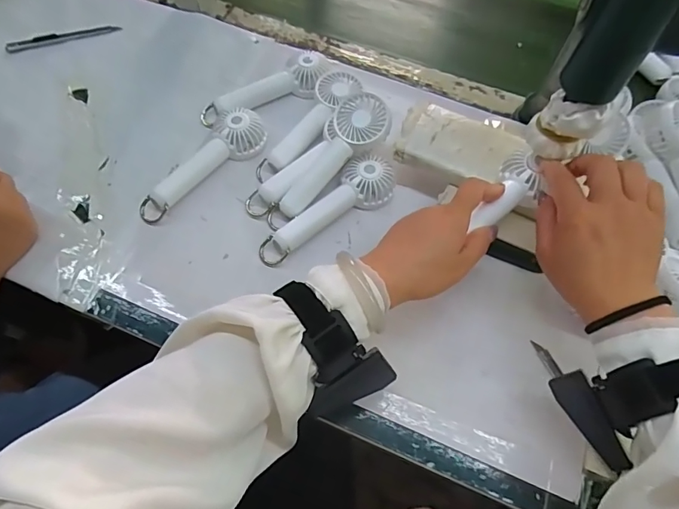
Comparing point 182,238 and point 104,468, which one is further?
point 182,238

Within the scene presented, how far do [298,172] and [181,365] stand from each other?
236 mm

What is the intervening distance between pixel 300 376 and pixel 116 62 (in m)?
0.48

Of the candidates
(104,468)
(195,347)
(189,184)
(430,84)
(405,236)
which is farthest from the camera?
(430,84)

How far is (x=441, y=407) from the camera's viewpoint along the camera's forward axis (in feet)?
1.28

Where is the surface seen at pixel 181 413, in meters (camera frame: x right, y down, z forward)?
(-0.095, 0.096, 0.271)

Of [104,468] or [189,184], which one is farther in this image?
[189,184]

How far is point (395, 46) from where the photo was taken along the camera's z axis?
2.118 ft

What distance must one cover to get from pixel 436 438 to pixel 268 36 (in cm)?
52.4

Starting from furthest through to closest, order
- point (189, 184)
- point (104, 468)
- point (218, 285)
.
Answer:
point (189, 184) → point (218, 285) → point (104, 468)

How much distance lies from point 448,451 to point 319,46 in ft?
1.65

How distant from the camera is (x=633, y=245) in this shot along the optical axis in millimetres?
327

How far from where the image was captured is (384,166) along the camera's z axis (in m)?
0.47

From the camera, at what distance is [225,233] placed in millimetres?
460

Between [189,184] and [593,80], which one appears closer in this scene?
[593,80]

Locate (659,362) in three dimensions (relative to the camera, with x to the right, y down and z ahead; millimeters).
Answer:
(207, 70, 291)

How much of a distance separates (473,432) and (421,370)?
6.5 centimetres

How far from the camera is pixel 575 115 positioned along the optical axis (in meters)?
0.35

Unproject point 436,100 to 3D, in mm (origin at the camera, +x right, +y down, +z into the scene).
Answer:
(119, -188, 551)

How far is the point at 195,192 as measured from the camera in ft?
1.56

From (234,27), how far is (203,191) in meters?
0.26

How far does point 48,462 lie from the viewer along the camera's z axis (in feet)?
0.77

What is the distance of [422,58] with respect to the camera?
65.2cm
